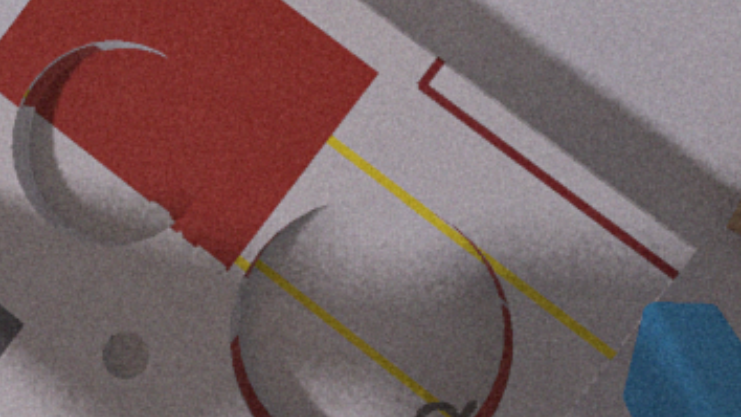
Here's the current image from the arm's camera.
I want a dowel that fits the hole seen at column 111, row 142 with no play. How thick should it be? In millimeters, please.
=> 29 millimeters
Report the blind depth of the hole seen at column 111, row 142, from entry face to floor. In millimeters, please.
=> 7 millimeters
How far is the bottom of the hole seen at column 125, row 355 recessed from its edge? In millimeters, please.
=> 3 millimeters
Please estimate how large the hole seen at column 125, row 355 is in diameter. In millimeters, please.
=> 7 millimeters
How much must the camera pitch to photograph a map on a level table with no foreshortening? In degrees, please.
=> 1°
